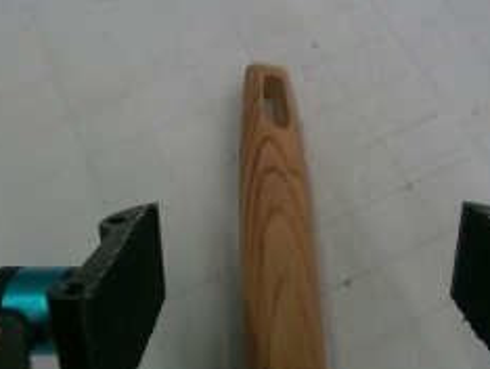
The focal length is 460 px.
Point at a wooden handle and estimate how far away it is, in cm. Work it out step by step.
Location: (285, 265)
Endpoints: (241, 263), (316, 259)
Size in pixels = √((316 - 241)² + (263 - 259)²) = 75 px
Physical size ≈ 2.1 cm
Depth = focal length · physical size / size in pixels = 460 · 2.1 / 75 = 12.9 cm
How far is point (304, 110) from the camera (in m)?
0.165
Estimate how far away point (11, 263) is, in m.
0.147
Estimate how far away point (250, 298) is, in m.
0.125
